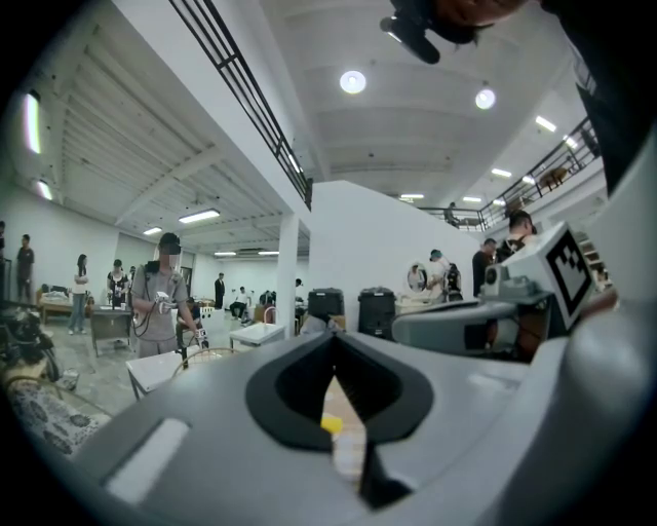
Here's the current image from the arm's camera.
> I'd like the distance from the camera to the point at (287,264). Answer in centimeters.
246 centimeters
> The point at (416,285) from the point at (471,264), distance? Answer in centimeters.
155 centimeters
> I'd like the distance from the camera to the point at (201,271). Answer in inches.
198 inches
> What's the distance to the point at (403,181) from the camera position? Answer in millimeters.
6644 millimeters
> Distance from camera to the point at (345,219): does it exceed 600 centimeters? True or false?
false
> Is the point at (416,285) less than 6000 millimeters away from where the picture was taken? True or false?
true
